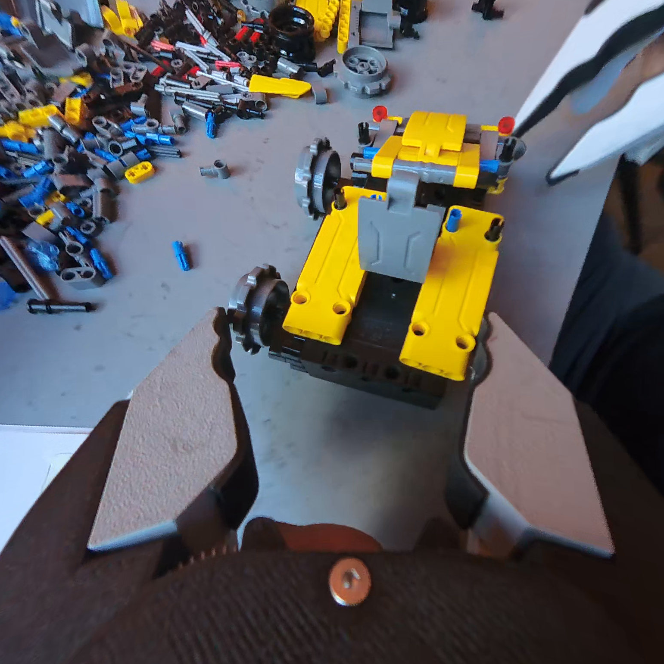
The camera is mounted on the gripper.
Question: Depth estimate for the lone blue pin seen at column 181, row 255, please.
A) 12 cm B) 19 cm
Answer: B) 19 cm

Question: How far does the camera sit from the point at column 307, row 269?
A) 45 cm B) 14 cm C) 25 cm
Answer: B) 14 cm

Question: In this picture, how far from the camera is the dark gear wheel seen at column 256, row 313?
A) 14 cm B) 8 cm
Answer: A) 14 cm

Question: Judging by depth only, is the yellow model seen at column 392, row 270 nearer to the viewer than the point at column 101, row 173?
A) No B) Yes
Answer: B) Yes

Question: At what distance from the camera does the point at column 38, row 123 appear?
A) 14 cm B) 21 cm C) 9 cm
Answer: B) 21 cm

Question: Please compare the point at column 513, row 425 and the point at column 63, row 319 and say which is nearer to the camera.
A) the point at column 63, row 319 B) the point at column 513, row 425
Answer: B) the point at column 513, row 425

